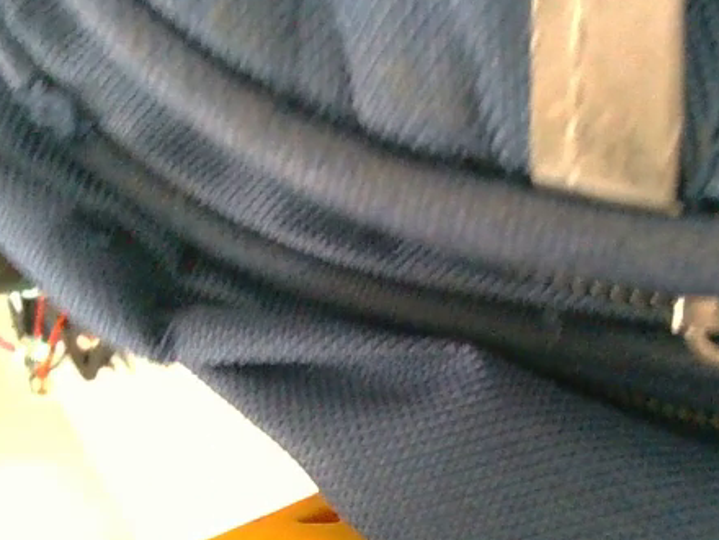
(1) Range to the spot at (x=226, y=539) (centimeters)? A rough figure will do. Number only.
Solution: 7
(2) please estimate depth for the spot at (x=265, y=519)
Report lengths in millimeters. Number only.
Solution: 78
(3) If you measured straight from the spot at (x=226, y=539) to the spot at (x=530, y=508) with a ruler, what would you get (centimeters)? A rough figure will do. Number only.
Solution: 3
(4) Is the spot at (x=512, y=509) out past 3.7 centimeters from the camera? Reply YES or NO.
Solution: YES
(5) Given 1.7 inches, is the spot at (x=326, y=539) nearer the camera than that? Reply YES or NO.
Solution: NO
